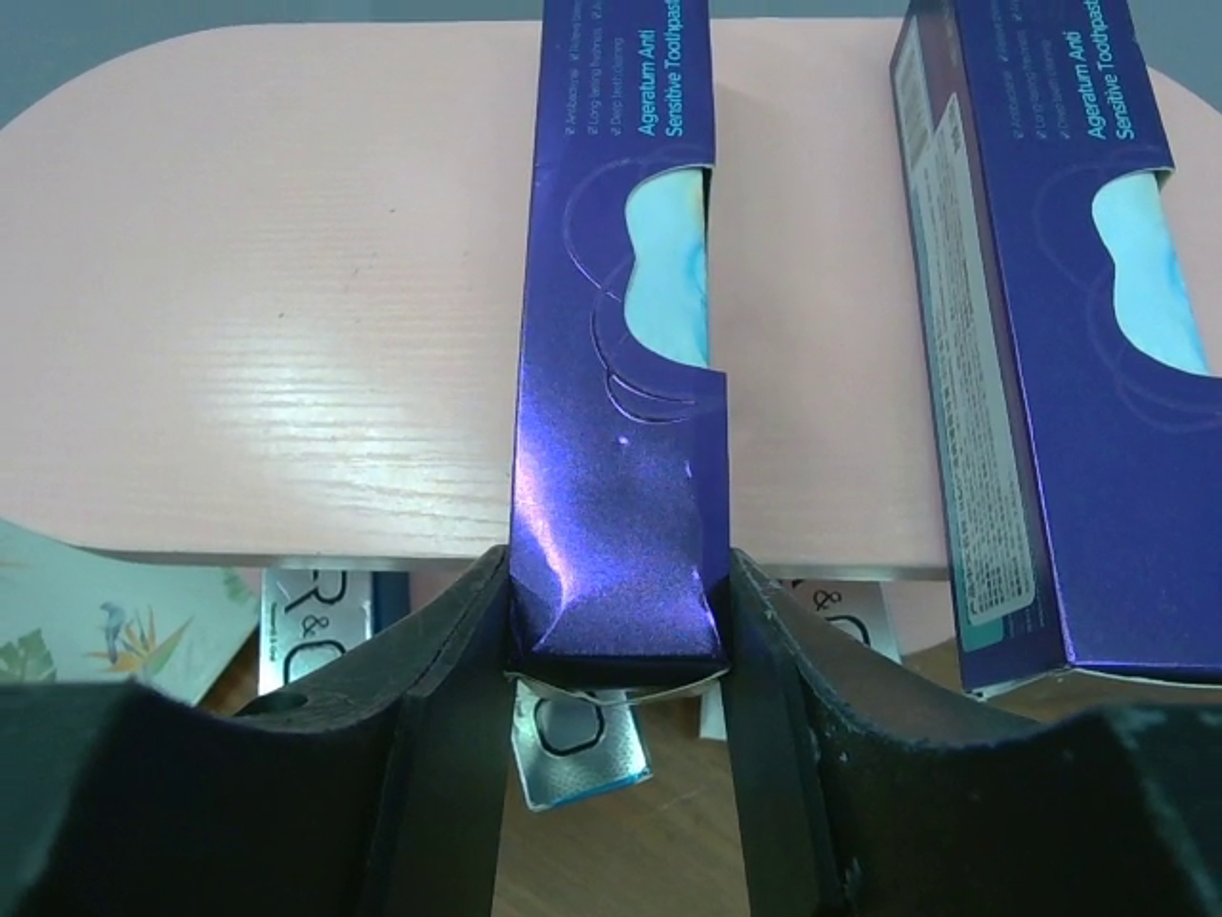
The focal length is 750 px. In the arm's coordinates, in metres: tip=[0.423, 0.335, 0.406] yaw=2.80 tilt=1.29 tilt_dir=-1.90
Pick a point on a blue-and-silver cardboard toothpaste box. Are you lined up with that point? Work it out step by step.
Blue-and-silver cardboard toothpaste box: at (621, 457)
Spot straight below the gripper: (619, 560)
Gap right in the picture: about 0.001 m
Gap up in the picture: about 0.012 m
Picture right, in the arm's axes = (cos(yaw), sin(yaw)) = (cos(2.80), sin(2.80)) = (-0.942, 0.335)
Picture up, in the arm's axes = (-sin(yaw), cos(yaw)) = (-0.335, -0.942)
Move = gap right * picture right + gap up * picture up = 0.001 * (-0.942, 0.335) + 0.012 * (-0.335, -0.942) = (-0.005, -0.011) m
Target = tip + move = (0.423, 0.335) + (-0.005, -0.011) = (0.418, 0.324) m
Distance to move = sqrt((-0.005)^2 + (-0.011)^2) = 0.012 m
Lined up (within 0.02 m)? 0.012 < 0.02, so yes
